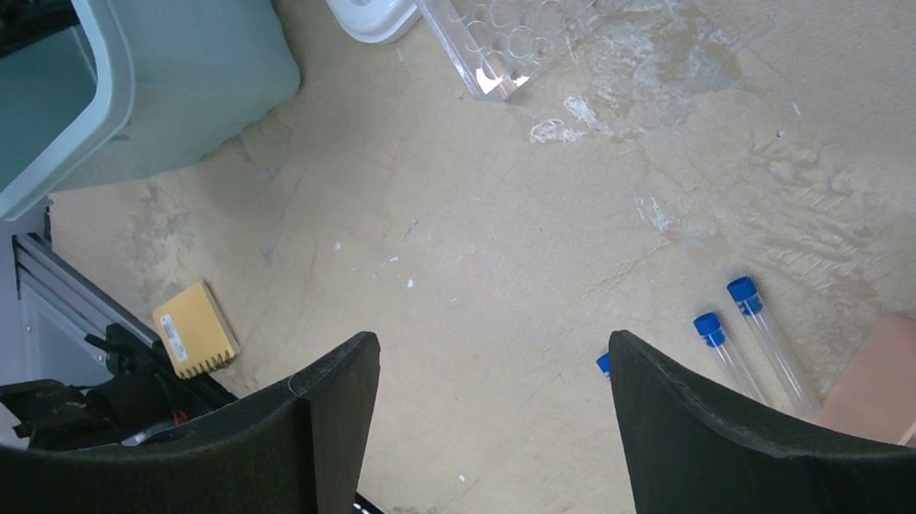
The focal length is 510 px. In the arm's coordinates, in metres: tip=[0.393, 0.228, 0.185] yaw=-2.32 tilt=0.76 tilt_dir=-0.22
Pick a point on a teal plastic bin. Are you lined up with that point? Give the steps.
Teal plastic bin: at (134, 90)
Spot straight below the gripper: (621, 244)
Error right in the image ~ -0.211 m
Error up in the image ~ 0.084 m
Image right, in the arm's axes = (cos(yaw), sin(yaw)) = (cos(-2.32), sin(-2.32)) = (-0.681, -0.732)
Image up, in the arm's axes = (-sin(yaw), cos(yaw)) = (0.732, -0.681)
Move = error right * image right + error up * image up = -0.211 * (-0.681, -0.732) + 0.084 * (0.732, -0.681) = (0.205, 0.097) m
Goal = tip + move = (0.393, 0.228) + (0.205, 0.097) = (0.598, 0.325) m
Length of the move = sqrt(0.205**2 + 0.097**2) = 0.227 m
Lined up (within 0.02 m)? 0.227 >= 0.02, so no
